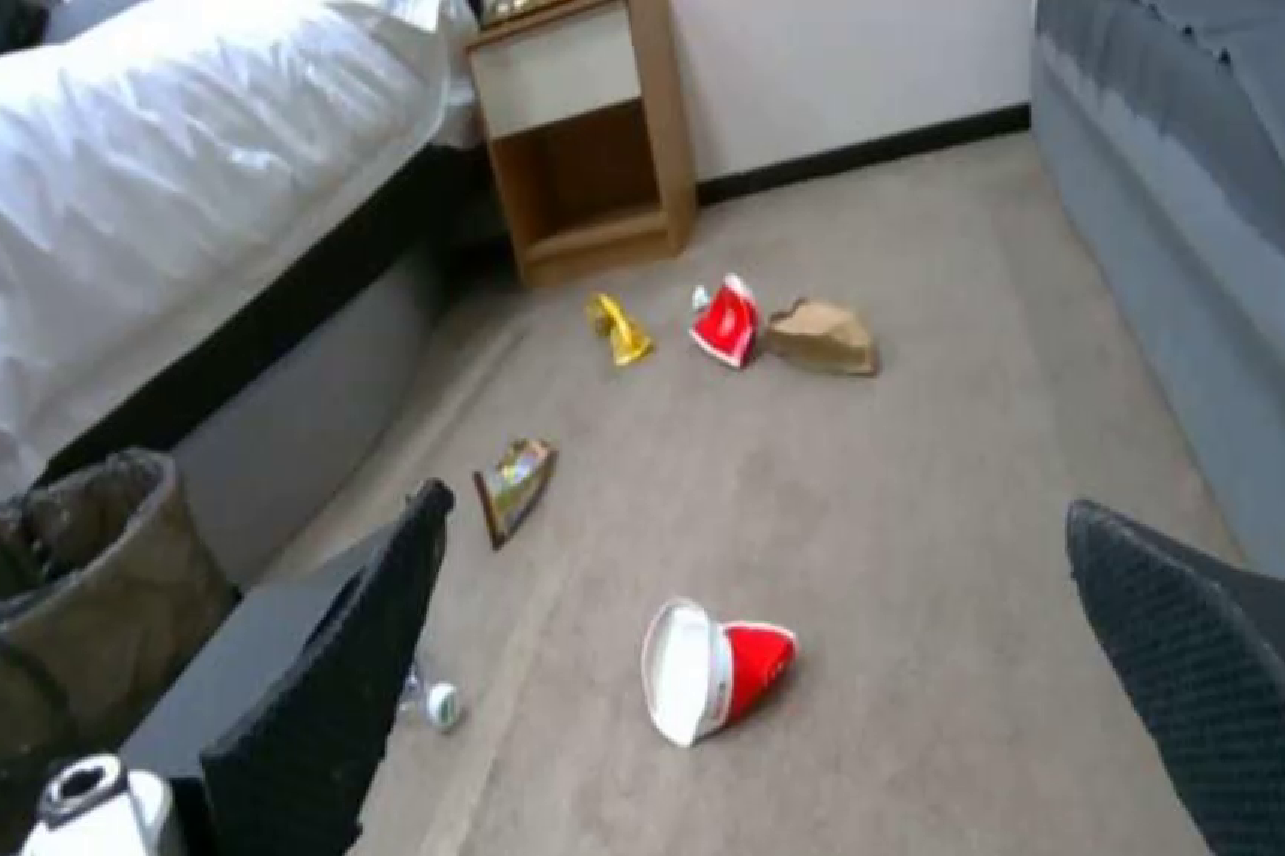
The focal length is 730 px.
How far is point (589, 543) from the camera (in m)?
0.917
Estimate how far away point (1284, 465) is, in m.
0.533
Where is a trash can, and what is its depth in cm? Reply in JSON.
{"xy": [108, 590], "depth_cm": 53.3}
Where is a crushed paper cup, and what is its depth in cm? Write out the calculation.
Location: (706, 672)
Edge pixels: (642, 661), (762, 695)
Apparent size = √((762 − 642)² + (695 − 661)²) = 125 px
Actual size ≈ 11.4 cm
Depth = focal length × actual size / apparent size = 730 × 11.4 / 125 = 66.6 cm
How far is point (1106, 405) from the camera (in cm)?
86.4
